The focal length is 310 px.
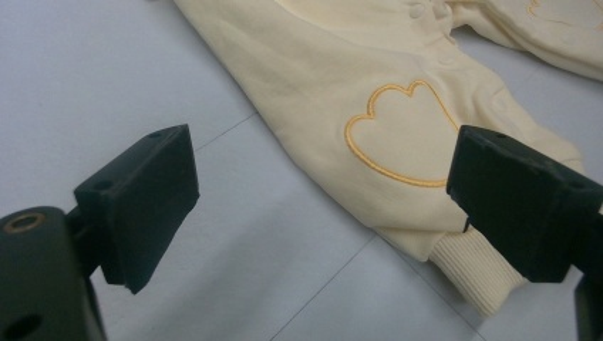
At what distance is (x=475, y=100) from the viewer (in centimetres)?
16.3

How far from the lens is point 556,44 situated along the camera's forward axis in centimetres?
20.6

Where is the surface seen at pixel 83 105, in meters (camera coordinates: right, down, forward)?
(-0.119, -0.035, 0.167)

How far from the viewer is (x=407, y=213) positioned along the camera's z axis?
0.134 metres

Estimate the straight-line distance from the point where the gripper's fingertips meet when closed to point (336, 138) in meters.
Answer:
0.045

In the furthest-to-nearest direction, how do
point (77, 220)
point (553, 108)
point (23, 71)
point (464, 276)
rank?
point (553, 108)
point (23, 71)
point (464, 276)
point (77, 220)

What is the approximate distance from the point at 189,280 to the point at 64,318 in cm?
9.3

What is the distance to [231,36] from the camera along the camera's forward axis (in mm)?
180

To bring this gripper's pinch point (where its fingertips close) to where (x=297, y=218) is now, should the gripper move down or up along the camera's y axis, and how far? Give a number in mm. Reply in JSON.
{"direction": "down", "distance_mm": 28}

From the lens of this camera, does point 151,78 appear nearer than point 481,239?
No

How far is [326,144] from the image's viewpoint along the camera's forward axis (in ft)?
0.498

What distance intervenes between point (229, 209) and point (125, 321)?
6.1cm

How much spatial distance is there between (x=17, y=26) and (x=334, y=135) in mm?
207

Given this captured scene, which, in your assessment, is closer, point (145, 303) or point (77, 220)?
point (77, 220)

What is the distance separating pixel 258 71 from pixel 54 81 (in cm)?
11.5

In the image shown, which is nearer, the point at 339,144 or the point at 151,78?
the point at 339,144

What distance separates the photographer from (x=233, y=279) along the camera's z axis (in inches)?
5.26

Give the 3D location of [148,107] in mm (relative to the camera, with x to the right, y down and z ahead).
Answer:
(-85, -35, 171)

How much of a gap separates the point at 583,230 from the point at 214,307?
0.123 meters

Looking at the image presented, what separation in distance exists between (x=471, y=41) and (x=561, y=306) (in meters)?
0.175

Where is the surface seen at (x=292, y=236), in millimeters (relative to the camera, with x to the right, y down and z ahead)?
(-4, 31, 145)

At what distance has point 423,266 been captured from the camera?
0.145 meters

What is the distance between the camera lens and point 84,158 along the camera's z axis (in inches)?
6.01

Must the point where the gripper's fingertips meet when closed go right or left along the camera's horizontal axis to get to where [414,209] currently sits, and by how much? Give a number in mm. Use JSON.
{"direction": "right", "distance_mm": 44}

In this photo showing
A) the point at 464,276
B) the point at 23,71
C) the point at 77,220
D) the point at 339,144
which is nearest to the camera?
the point at 77,220

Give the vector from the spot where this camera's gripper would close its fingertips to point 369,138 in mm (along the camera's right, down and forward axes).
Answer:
(27, -11, 39)

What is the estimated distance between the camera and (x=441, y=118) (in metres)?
0.158
